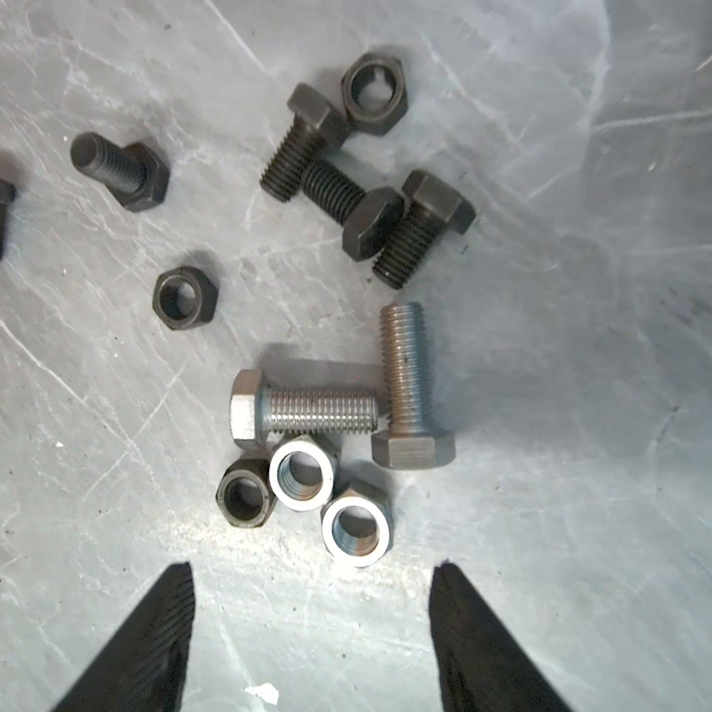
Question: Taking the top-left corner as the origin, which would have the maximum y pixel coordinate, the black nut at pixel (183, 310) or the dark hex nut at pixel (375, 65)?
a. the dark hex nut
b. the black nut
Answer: b.

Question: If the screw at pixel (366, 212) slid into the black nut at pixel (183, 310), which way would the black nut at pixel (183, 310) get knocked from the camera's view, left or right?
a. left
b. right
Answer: a.

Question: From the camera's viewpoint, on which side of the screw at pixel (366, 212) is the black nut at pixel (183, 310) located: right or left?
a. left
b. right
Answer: a.

